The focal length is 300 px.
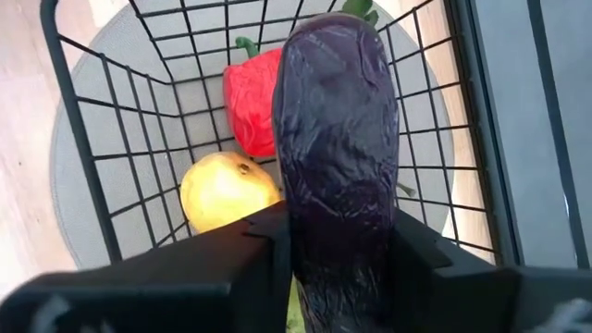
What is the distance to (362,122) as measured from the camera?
78 millimetres

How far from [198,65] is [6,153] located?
0.543 feet

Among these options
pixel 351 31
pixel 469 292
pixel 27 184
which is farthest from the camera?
pixel 27 184

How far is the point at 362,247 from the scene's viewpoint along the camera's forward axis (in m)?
0.09

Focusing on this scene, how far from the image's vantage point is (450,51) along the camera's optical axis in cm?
32.0

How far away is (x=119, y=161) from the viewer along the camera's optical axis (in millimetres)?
252

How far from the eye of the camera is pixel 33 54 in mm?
235

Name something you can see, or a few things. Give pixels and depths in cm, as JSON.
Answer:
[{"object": "eggplant", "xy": [338, 158], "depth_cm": 8.0}]

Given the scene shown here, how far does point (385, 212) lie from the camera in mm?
84

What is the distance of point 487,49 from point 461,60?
0.142 feet

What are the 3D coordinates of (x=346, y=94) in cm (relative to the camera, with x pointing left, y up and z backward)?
(-1.3, 1.9, -7.7)

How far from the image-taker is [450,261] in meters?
0.06

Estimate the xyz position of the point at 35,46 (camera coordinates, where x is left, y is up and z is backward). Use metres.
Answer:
(0.207, 0.096, -0.235)

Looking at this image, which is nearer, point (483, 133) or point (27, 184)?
point (27, 184)

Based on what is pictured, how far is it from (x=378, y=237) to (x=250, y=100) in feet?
0.50

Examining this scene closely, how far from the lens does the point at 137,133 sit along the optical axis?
25.4cm

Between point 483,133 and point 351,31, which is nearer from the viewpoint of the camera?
point 351,31

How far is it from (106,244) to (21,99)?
7.22 inches
